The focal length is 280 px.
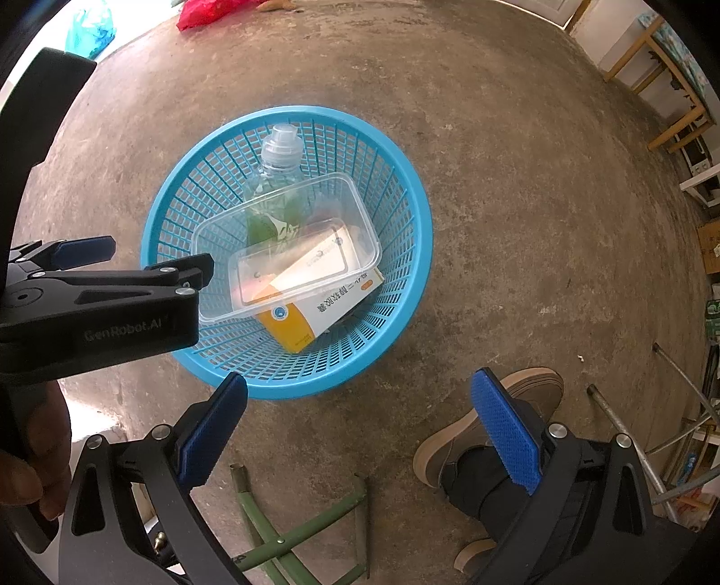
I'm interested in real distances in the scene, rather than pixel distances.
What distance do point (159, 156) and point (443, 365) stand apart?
696mm

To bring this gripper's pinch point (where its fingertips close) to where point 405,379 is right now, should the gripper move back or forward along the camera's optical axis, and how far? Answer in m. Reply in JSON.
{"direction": "forward", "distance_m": 0.289}

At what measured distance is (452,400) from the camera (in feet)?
1.374

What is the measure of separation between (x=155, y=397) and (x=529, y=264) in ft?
2.416

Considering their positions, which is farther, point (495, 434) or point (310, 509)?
point (310, 509)

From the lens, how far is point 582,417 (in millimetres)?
424

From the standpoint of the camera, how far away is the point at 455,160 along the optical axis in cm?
43.9

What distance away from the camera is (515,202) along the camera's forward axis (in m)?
0.437

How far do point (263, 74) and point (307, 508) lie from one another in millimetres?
895

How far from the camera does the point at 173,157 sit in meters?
0.426

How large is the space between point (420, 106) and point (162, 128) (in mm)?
571

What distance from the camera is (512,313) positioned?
0.427 meters

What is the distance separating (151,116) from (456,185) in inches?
28.63

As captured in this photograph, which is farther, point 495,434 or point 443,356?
point 443,356

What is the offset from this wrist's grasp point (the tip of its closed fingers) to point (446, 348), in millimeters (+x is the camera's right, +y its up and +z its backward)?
(141, -45, -293)

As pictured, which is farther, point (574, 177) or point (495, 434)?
point (574, 177)

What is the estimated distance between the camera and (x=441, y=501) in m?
0.414

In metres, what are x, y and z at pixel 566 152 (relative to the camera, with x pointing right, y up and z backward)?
(0.494, 0.341, -0.447)

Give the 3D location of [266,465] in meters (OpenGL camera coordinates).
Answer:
(-0.160, -0.295, -0.406)

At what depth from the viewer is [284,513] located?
40.3cm

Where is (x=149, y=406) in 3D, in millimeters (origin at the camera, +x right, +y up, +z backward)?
(-403, -211, -397)

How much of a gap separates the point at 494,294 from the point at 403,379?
0.676ft

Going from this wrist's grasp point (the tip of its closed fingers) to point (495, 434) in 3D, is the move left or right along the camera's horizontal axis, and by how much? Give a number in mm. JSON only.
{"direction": "right", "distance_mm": 45}

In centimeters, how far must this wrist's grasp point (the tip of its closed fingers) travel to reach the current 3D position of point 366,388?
30.5

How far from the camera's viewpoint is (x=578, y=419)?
16.69 inches
